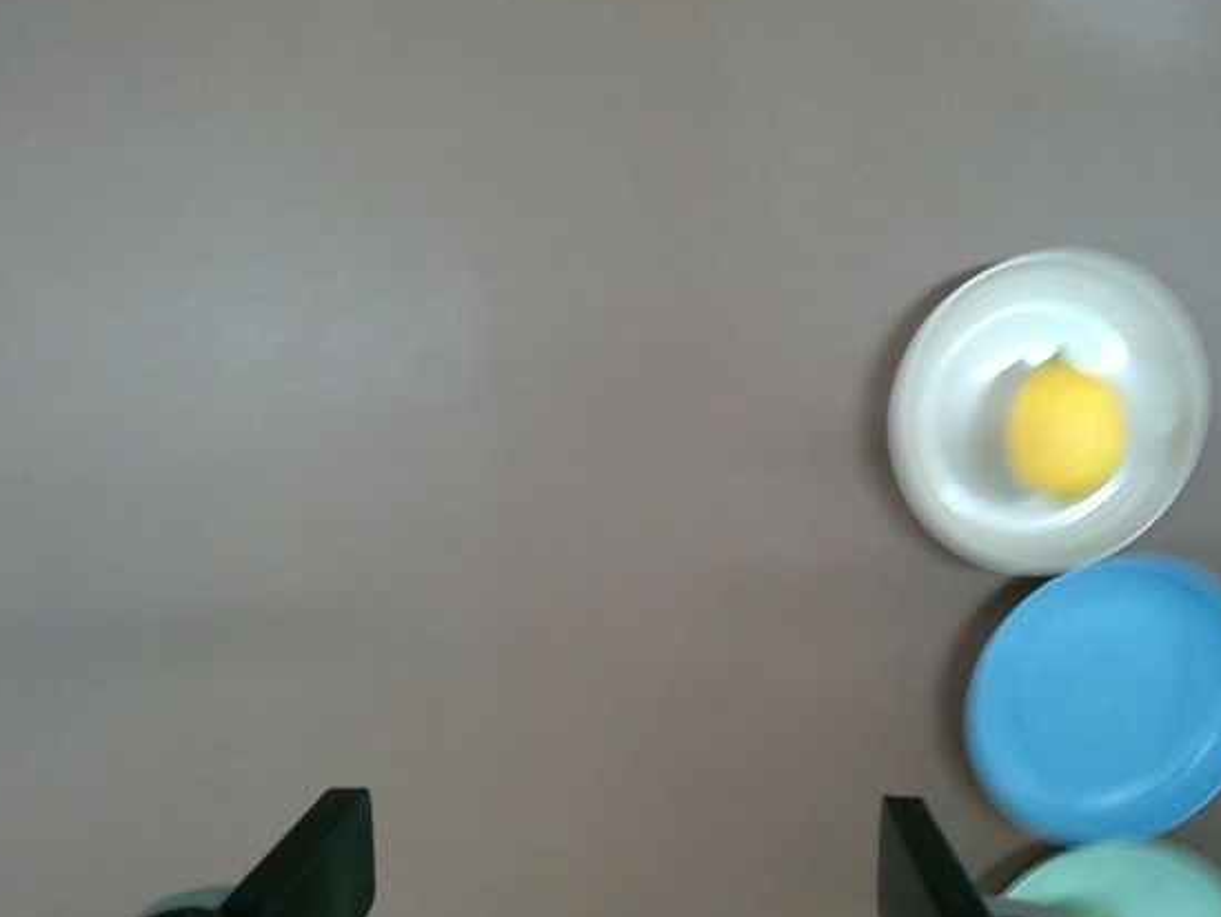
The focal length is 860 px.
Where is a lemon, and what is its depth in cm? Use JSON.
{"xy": [1068, 429], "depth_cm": 49.6}
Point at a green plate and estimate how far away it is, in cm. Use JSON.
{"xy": [1164, 889], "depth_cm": 60.6}
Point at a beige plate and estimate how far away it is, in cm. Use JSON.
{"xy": [942, 425], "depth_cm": 54.6}
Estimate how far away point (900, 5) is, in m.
0.515
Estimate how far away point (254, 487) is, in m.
0.536
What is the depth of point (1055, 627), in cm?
57.2
